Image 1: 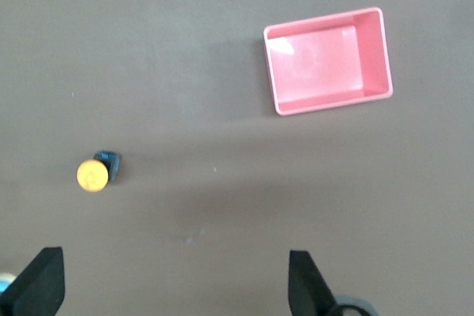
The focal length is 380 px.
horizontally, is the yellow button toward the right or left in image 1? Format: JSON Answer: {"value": "left"}
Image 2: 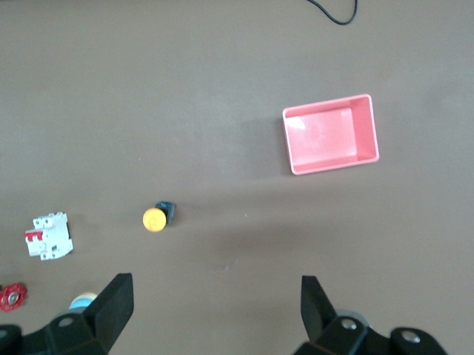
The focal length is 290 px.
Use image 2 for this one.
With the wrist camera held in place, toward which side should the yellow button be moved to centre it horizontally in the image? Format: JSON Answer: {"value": "right"}
